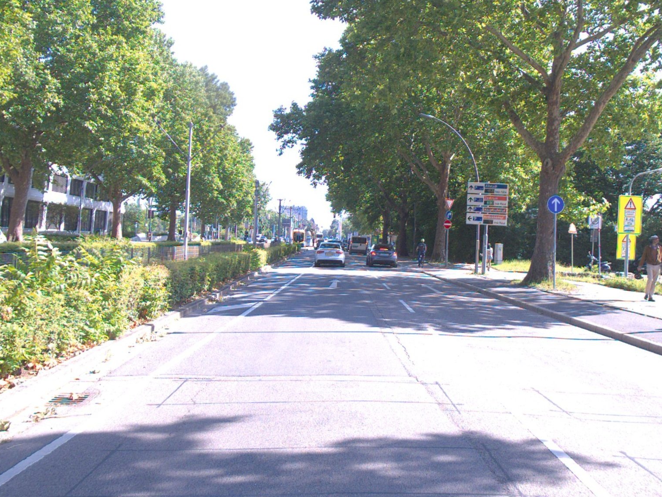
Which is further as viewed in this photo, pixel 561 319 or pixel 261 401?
pixel 561 319

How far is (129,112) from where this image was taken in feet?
167

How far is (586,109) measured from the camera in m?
27.5

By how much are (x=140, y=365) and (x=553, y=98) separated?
21.2 metres

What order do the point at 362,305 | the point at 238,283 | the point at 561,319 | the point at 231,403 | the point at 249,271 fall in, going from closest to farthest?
the point at 231,403 < the point at 561,319 < the point at 362,305 < the point at 238,283 < the point at 249,271

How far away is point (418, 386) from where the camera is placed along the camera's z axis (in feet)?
26.1

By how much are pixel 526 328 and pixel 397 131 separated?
38.4 m

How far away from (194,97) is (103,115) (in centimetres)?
3181

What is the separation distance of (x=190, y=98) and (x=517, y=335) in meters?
66.6

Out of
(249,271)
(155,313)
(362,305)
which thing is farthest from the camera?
(249,271)

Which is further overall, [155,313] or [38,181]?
[38,181]

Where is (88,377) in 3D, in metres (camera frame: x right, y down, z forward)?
(-2.87, 1.45, 8.44)

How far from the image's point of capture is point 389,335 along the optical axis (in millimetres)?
12445

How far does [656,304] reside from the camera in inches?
813

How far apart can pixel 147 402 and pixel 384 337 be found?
18.3ft

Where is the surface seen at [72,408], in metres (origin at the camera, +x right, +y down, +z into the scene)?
(-2.55, 1.51, 7.05)

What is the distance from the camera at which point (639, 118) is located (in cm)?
3070

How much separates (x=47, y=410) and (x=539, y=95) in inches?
885

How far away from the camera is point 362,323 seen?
1408 centimetres

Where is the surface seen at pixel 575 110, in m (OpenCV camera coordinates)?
(10.21, -5.46, 28.95)

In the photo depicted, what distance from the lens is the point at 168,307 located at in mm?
14184

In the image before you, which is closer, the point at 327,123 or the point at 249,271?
the point at 249,271

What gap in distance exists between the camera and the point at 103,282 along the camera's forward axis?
949 cm
